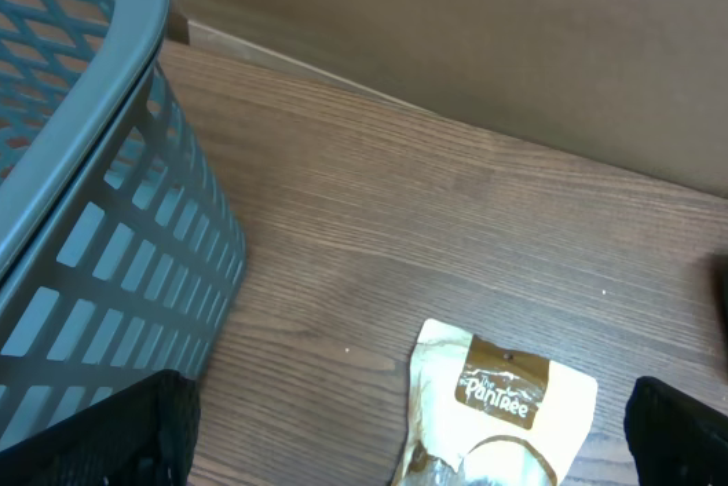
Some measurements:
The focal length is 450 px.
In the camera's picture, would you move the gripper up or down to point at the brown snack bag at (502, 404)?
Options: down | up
down

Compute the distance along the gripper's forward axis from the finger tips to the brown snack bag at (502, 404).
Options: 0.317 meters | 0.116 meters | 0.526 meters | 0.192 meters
0.192 meters

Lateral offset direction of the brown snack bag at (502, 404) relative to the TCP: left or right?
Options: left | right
right

